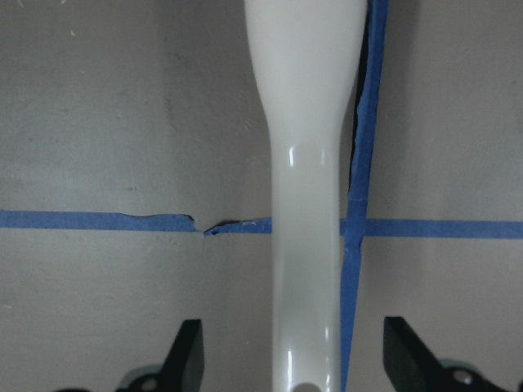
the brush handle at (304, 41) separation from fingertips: 11.5 cm
